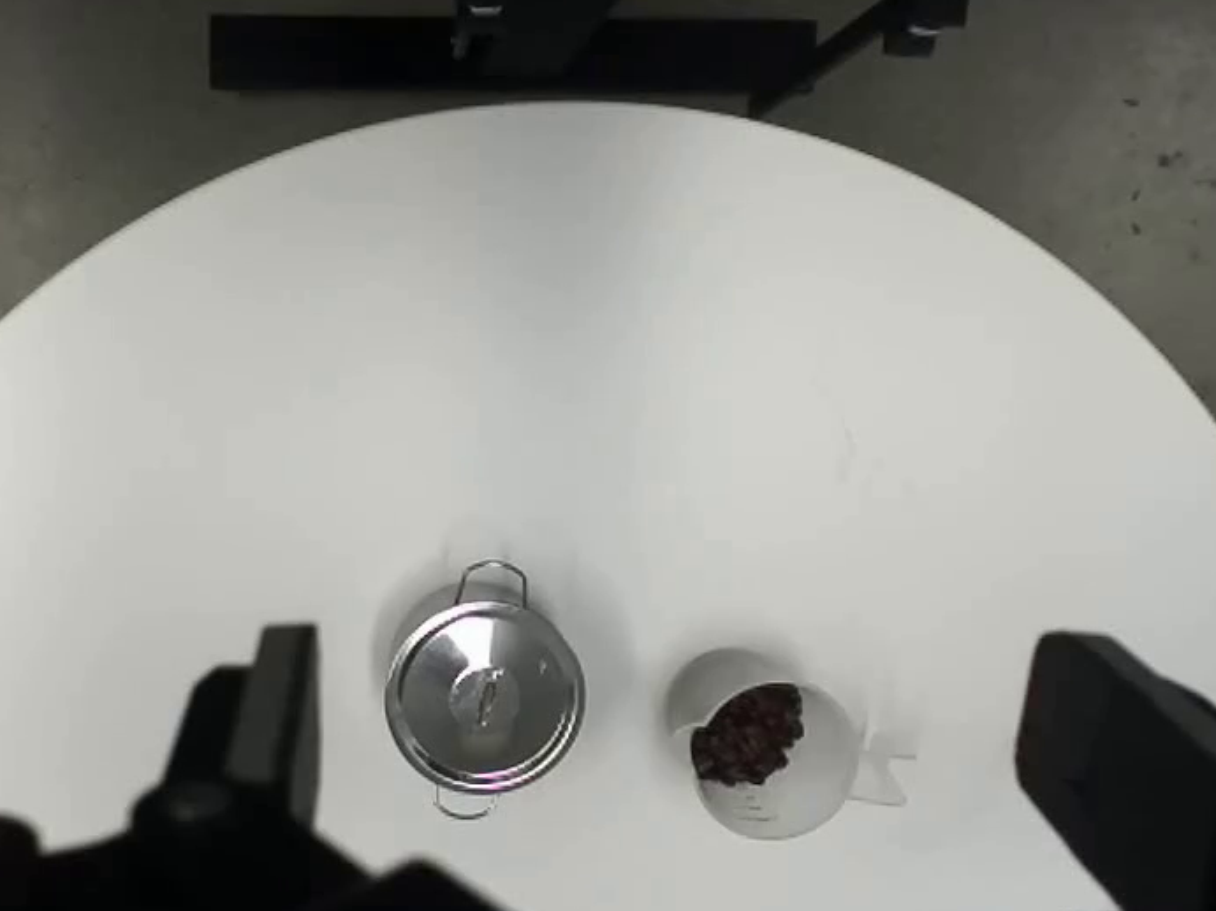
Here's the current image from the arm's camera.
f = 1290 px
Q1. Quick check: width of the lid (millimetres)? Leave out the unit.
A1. 100

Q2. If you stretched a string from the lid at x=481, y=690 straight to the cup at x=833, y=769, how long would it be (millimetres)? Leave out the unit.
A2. 182

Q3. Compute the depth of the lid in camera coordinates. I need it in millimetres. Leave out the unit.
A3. 656

